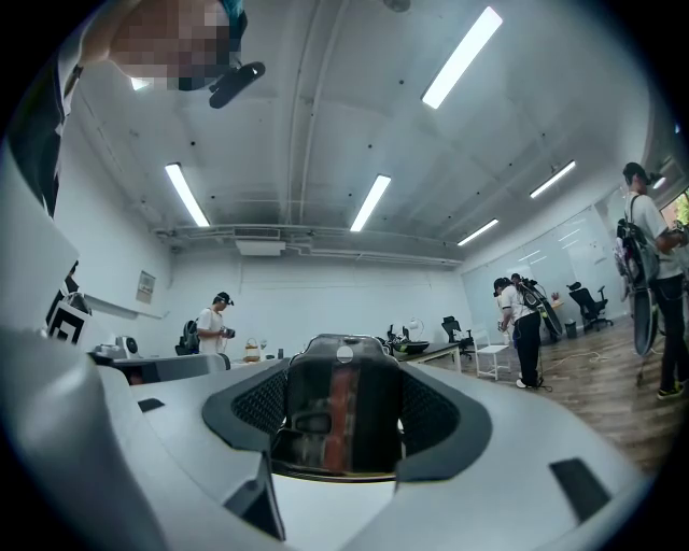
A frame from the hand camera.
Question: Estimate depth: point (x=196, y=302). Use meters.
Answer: Roughly 2.527 meters

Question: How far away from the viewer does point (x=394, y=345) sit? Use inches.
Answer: Roughly 61.2 inches

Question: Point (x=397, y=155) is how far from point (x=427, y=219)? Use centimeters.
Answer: Roughly 220.9 centimeters

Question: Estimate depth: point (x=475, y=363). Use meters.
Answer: Roughly 2.449 meters

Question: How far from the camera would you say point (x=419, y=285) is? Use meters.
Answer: Roughly 4.267 meters

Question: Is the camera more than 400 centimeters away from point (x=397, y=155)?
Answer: No

